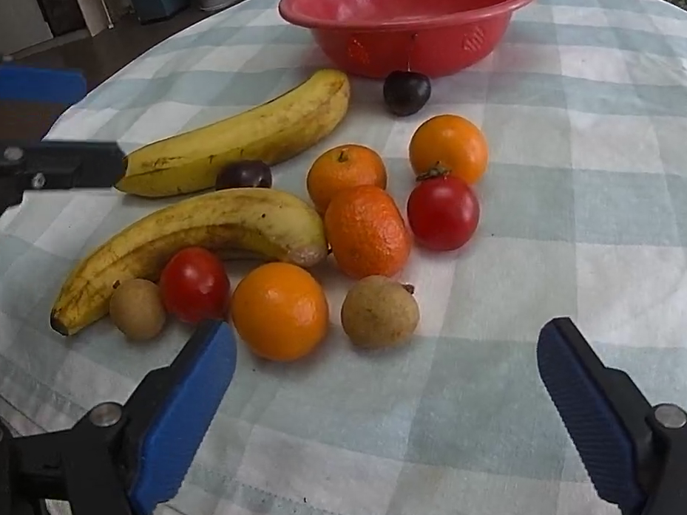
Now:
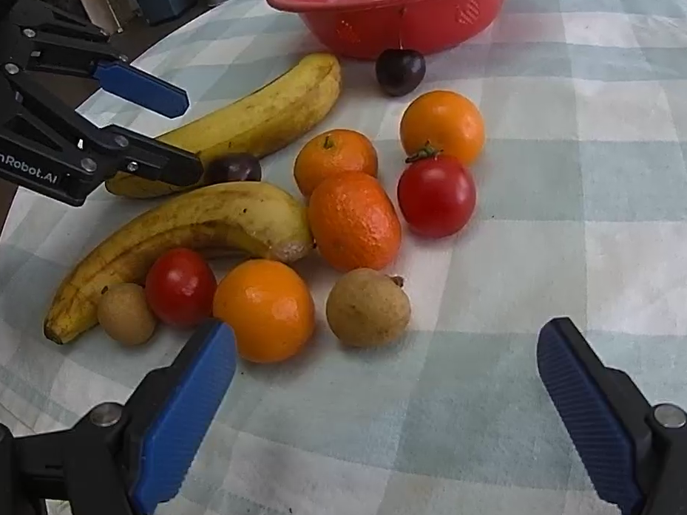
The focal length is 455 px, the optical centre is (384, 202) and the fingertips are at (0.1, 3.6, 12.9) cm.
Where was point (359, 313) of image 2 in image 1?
[375, 316]
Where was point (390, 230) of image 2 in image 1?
[402, 242]
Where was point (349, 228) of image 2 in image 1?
[366, 237]
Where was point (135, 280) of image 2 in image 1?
[147, 276]
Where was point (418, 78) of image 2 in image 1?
[423, 100]
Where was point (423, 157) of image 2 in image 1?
[433, 176]
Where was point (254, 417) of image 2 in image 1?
[268, 411]
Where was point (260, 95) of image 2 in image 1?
[274, 106]
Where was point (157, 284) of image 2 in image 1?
[172, 280]
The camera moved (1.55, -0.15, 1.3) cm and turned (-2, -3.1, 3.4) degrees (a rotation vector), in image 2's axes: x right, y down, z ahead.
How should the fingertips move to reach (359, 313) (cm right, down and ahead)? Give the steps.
In image 1: (375, 316)
Lens distortion: small
Without the rotation = (375, 316) rotated by (2, 3.1, -3.4) degrees = (406, 299)
Disparity in x = 406 − 359 = 47 px
Pixels from centre = 406 − 384 = 22 px
Depth = (focal length × move right − pixels from centre × move ahead) ÷ disparity = (455 × 1.55 − 22 × 1.3) ÷ 47 = (705.25 − 28.6) ÷ 47 = 676.65 ÷ 47 = 14.4 cm
Right of the camera = (x − centre x) × depth ÷ focal length = (359 − 384) × 14.4 ÷ 455 = -0.8 cm
Down from the camera = (y − centre y) × depth ÷ focal length = (313 − 202) × 14.4 ÷ 455 = 3.5 cm
From the fingertips = (right, down, depth) − fingertips = (-0.8, 3.5, 14.4) − (0.1, 3.6, 12.9) = (-0.9, -0.1, 1.5) cm
Between the fingers? maybe
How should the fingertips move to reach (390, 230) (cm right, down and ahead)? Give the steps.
In image 1: (402, 242)
Lens distortion: small
Without the rotation = (402, 242) rotated by (2, 3.1, -3.4) degrees = (429, 224)
Disparity in x = 429 − 390 = 39 px
Pixels from centre = 429 − 384 = 45 px
Depth = (focal length × move right − pixels from centre × move ahead) ÷ disparity = (455 × 1.55 − 45 × 1.3) ÷ 39 = (705.25 − 58.5) ÷ 39 = 646.75 ÷ 39 = 16.6 cm
Right of the camera = (x − centre x) × depth ÷ focal length = (390 − 384) × 16.6 ÷ 455 = 0.2 cm
Down from the camera = (y − centre y) × depth ÷ focal length = (230 − 202) × 16.6 ÷ 455 = 1.0 cm
From the fingertips = (right, down, depth) − fingertips = (0.2, 1.0, 16.6) − (0.1, 3.6, 12.9) = (0.1, -2.6, 3.7) cm
Between the fingers? no
